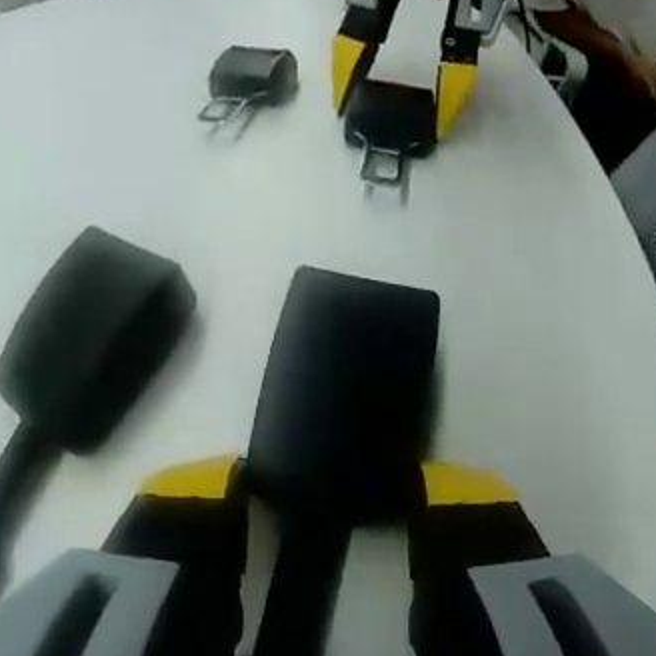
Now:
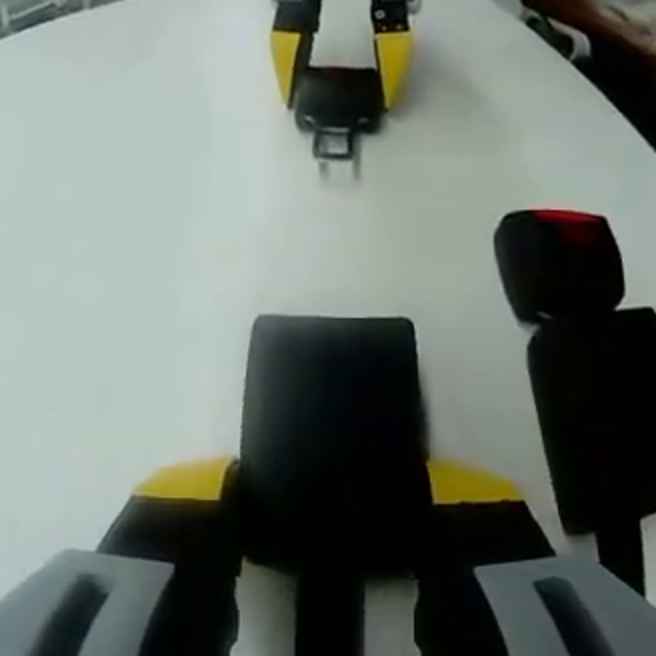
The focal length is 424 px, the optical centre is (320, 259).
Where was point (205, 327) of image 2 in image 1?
[52, 230]
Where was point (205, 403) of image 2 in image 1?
[26, 280]
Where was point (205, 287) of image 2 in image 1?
[66, 204]
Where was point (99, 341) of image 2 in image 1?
out of view
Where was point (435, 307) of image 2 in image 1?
[217, 242]
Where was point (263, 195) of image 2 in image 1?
[141, 144]
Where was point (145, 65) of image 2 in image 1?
[123, 37]
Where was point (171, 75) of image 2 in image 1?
[136, 47]
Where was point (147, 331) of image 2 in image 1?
[18, 229]
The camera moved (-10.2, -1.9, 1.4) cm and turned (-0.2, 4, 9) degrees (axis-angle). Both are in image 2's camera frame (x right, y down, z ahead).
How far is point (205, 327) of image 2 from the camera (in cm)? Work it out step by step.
In image 1: (52, 230)
Lens distortion: too large to triangulate
Depth by eye: about 15.6 cm
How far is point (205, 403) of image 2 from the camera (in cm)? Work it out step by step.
In image 1: (26, 280)
Lens distortion: too large to triangulate
Depth by eye: about 13.7 cm
